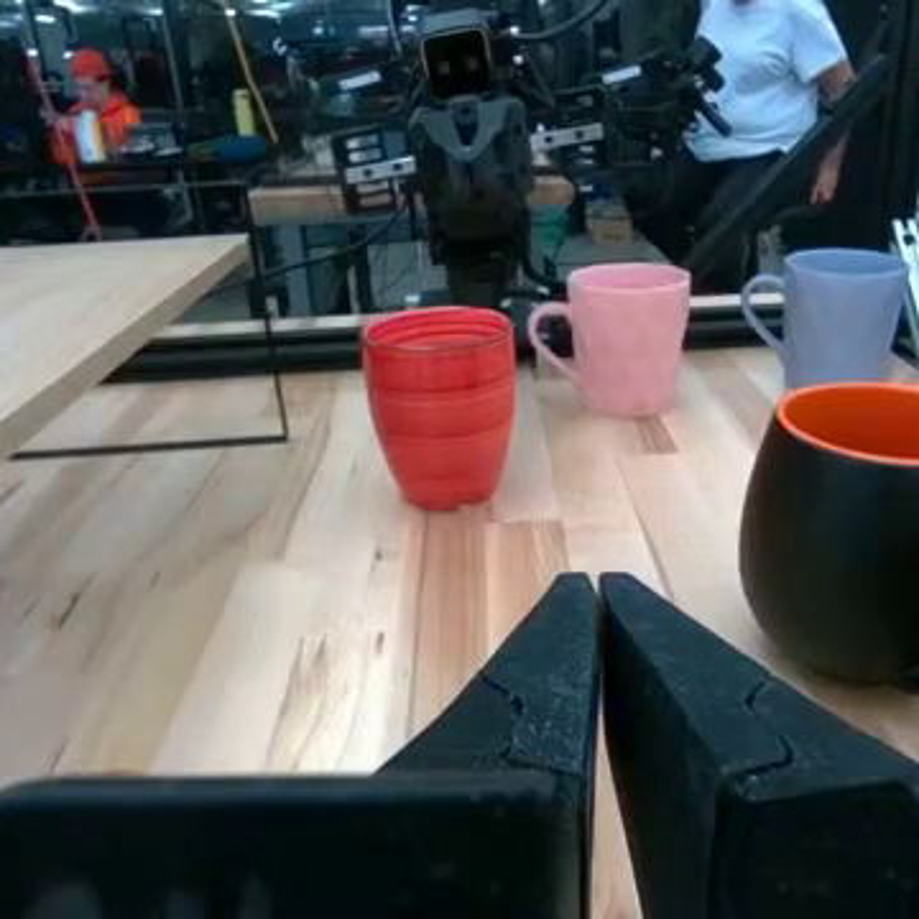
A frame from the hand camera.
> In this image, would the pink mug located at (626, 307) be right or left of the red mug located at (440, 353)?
Right
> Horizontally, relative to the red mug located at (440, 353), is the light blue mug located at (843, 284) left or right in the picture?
Right
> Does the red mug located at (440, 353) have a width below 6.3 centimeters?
No
